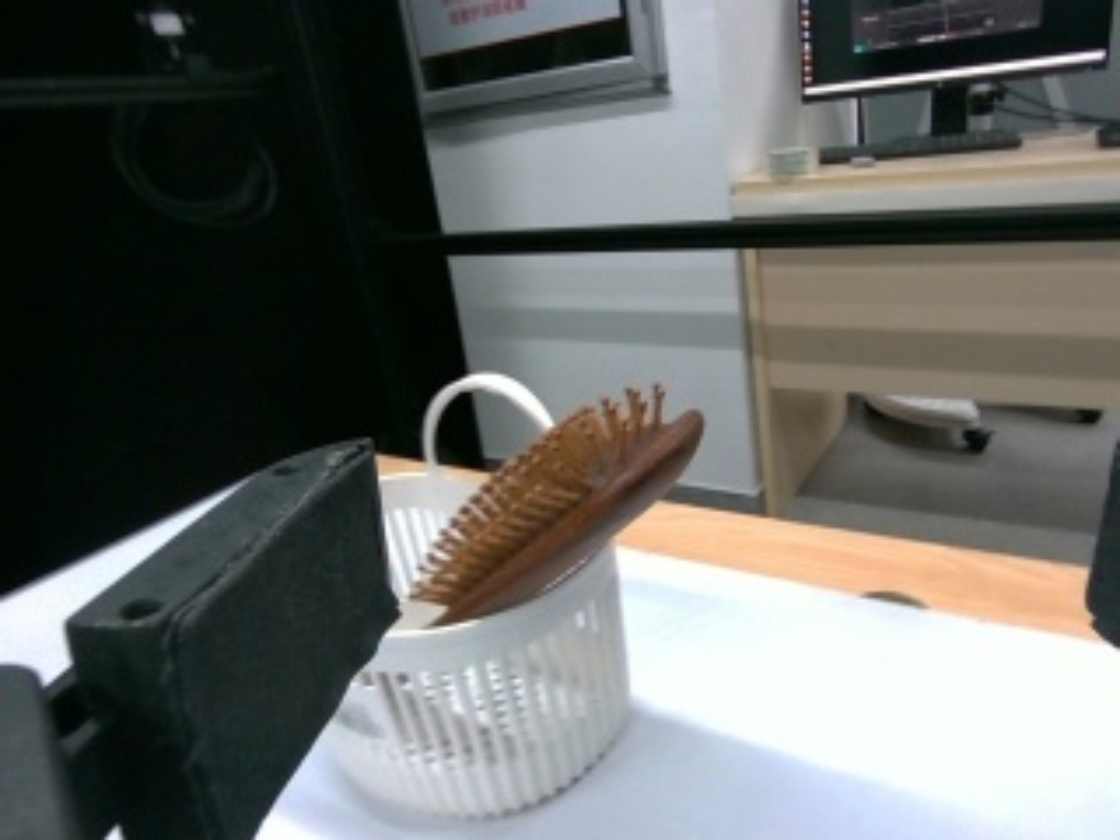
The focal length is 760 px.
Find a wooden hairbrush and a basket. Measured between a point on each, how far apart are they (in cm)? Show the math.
Wooden hairbrush: pixel (579, 484), depth ≈ 24.6 cm
Basket: pixel (481, 715), depth ≈ 28.5 cm
Offset in the image plane ≈ 9.9 cm
Depth offset = 28.5 − 24.6 = 3.9 cm
Distance = √(offset in the image plane² + depth offset²) = √(9.9² + 3.9²) = 10.6 cm
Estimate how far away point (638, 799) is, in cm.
31.0
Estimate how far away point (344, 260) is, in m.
1.534
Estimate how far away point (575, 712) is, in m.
0.308
